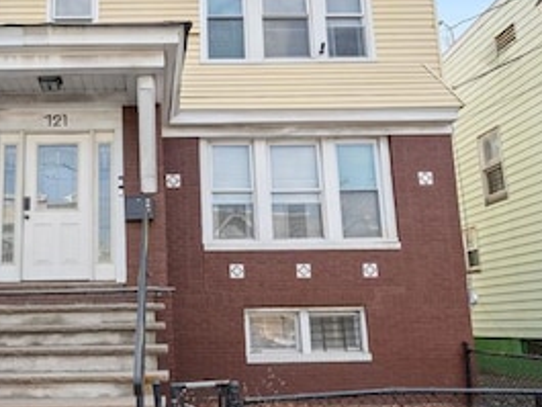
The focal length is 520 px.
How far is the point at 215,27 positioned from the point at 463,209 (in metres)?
7.35

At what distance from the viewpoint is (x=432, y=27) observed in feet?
29.2

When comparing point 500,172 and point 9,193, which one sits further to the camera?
point 500,172

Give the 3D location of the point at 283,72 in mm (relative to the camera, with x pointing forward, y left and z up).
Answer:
(8194, -72, 1918)

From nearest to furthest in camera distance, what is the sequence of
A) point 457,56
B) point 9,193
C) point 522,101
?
point 9,193 < point 522,101 < point 457,56

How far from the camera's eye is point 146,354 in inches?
168

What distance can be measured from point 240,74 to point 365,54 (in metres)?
1.97

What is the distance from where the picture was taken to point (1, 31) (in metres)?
5.36

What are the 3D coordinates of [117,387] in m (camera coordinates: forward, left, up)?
(4.00, 1.27, -1.52)

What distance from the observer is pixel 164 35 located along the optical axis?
5718 mm

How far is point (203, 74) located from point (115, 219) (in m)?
2.81

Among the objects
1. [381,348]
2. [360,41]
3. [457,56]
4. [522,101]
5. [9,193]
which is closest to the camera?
[9,193]

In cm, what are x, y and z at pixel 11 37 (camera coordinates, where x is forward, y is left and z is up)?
(538, 285, 181)

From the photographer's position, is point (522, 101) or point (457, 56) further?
point (457, 56)

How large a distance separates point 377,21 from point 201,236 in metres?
4.34

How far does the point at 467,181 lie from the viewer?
1271 cm

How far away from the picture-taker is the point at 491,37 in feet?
40.5

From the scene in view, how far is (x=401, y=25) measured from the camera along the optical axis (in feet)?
29.0

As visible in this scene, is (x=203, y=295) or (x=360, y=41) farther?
(x=360, y=41)

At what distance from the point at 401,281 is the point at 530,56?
572cm

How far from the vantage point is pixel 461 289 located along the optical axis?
25.9ft

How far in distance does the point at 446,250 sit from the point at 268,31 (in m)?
4.19

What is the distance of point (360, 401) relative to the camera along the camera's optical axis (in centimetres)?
709
